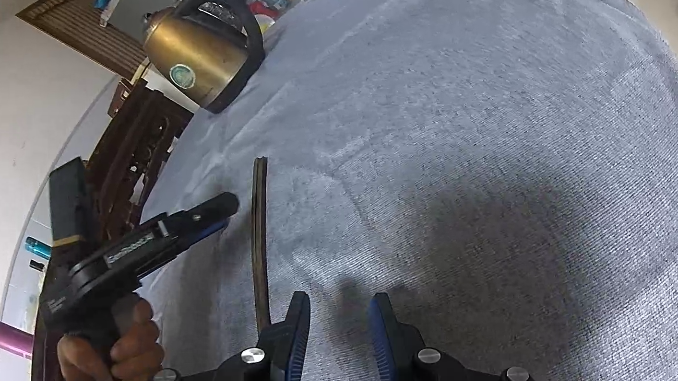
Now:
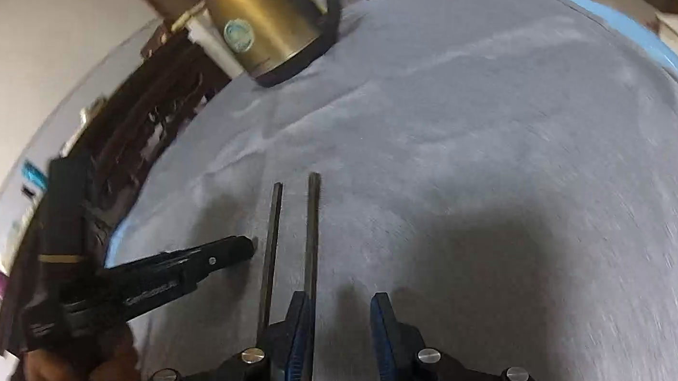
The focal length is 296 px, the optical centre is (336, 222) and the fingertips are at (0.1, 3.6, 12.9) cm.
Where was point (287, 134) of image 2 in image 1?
[234, 144]
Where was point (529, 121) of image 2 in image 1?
[415, 74]
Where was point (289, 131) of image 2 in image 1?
[235, 140]
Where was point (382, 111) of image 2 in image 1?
[297, 101]
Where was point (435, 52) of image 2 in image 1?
[335, 39]
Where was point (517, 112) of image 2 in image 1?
[404, 70]
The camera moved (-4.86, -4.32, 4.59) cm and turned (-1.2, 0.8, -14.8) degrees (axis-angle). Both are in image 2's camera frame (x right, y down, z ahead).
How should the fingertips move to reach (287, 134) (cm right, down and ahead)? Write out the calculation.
Same point in image 1: (234, 144)
Lens distortion: too large to triangulate
Depth ≈ 29.3 cm
Right of the camera ≈ -5.1 cm
Down from the camera ≈ -9.1 cm
Offset = (right, down, depth) - fingertips = (-5.1, -9.1, 29.3) - (0.1, 3.6, 12.9) = (-5.2, -12.7, 16.4) cm
Between the fingers? no
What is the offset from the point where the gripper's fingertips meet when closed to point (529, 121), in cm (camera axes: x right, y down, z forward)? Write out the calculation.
Same point in image 1: (415, 74)
Lens distortion: too large to triangulate
Depth ≈ 15.2 cm
Right of the camera ≈ 12.4 cm
Down from the camera ≈ -6.5 cm
Offset = (right, down, depth) - fingertips = (12.4, -6.5, 15.2) - (0.1, 3.6, 12.9) = (12.3, -10.1, 2.3) cm
Between the fingers? no
